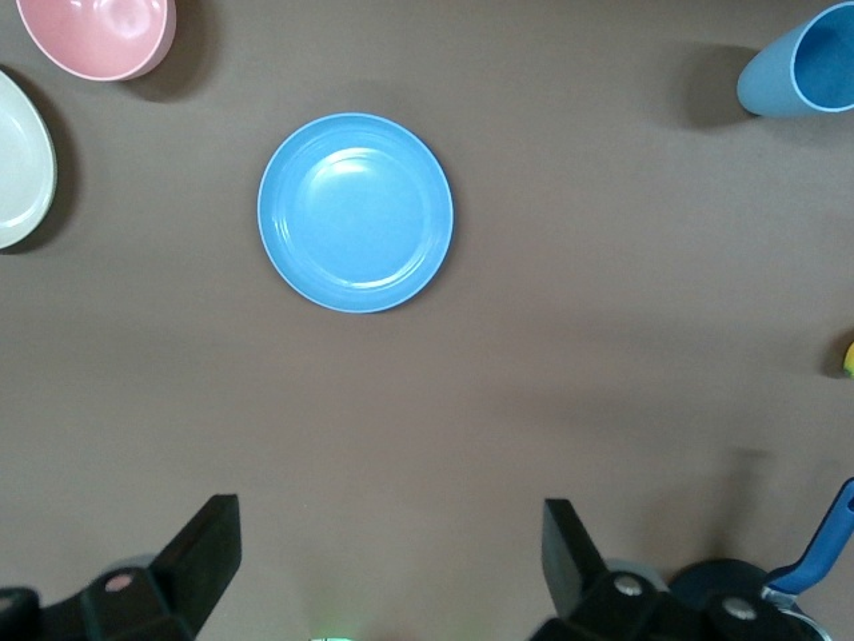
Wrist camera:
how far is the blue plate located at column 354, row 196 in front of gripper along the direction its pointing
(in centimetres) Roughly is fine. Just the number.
39
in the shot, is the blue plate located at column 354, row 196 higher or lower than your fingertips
higher
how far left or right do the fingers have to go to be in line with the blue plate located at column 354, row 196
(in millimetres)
64 to the left
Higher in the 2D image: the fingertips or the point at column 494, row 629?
the fingertips
